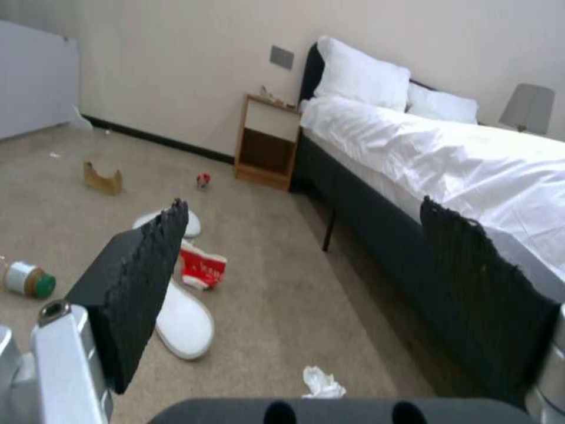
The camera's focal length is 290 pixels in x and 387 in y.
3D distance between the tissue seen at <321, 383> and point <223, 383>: 0.24 m
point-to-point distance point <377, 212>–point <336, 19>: 1.57 m
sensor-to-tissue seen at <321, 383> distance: 0.72 m
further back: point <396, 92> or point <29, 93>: point <396, 92>
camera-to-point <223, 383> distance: 0.66 m
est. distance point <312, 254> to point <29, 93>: 1.60 m
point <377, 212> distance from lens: 1.06 m
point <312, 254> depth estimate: 1.35 m
